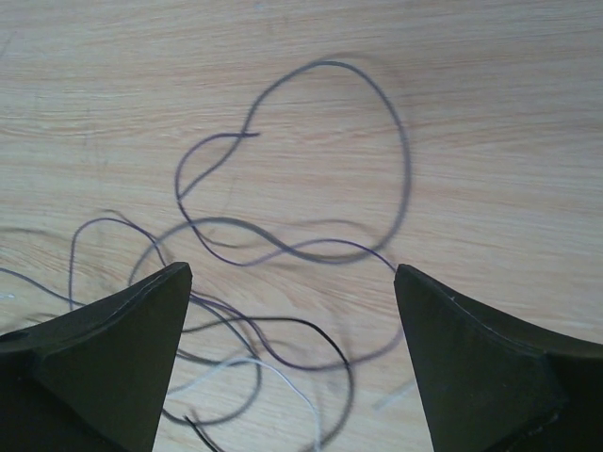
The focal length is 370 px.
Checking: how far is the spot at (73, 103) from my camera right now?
Roughly 12.7 inches.

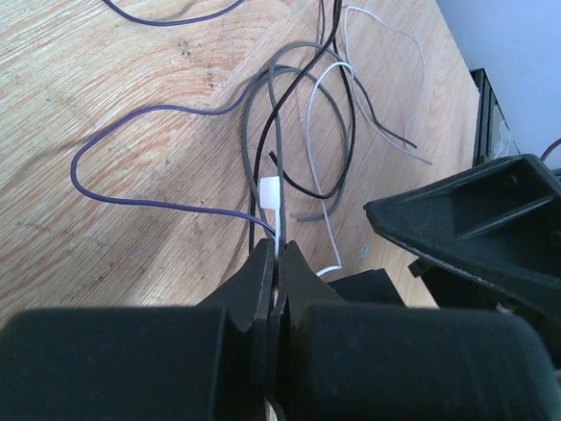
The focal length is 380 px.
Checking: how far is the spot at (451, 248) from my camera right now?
Roughly 5.6 inches.

